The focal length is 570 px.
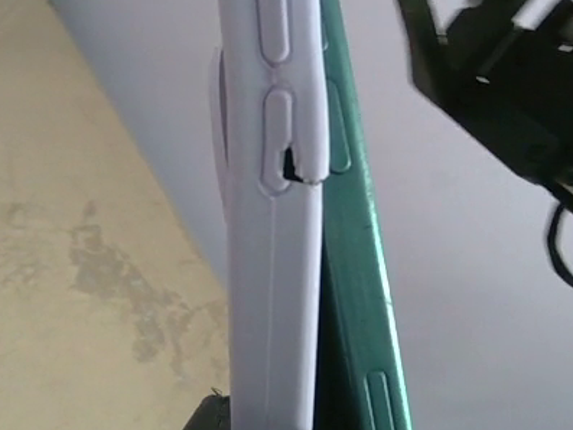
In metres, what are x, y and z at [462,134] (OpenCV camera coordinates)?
(0.212, -0.097, 0.695)

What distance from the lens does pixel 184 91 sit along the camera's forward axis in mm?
761

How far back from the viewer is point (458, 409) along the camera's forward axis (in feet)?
2.499

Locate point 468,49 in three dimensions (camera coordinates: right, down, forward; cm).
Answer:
(7.4, -6.7, 23.4)

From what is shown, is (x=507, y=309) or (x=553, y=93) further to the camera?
(x=507, y=309)

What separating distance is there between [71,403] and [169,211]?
0.325 m

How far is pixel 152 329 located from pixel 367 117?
0.370 m

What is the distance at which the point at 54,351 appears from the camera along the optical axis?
0.428 metres

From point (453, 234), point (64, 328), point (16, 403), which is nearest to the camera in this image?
point (16, 403)

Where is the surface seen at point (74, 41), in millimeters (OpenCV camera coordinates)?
(-299, -244, 781)

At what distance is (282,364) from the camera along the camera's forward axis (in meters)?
0.071

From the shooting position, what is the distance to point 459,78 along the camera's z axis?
24.1 cm

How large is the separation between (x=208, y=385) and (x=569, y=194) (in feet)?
1.474

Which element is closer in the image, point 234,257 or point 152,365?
point 234,257

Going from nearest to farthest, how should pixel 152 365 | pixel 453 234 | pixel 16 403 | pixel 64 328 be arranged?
pixel 16 403, pixel 64 328, pixel 152 365, pixel 453 234

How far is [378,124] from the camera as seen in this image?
2.342 ft

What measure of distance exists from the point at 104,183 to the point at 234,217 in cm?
57.3

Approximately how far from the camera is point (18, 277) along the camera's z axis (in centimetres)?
43.3

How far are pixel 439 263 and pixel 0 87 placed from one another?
1.786 ft

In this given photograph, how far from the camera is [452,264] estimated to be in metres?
0.726

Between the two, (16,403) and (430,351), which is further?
(430,351)

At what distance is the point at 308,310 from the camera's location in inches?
2.76
